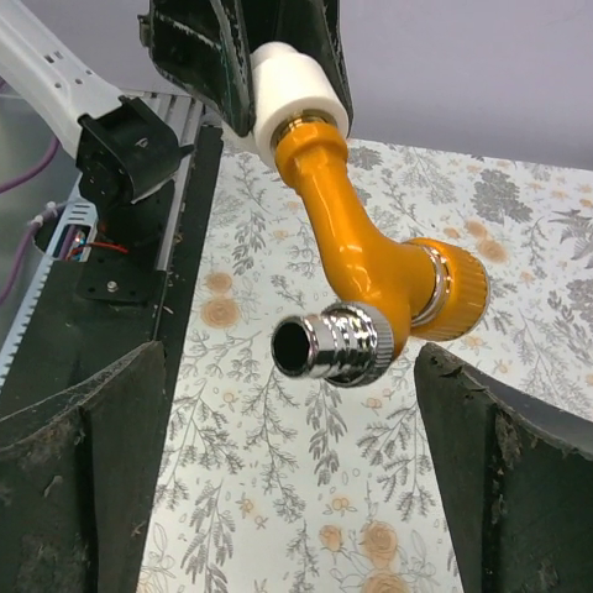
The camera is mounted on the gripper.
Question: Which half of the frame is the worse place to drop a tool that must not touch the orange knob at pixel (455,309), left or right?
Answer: right

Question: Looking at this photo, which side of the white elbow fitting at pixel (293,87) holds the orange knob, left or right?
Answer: right

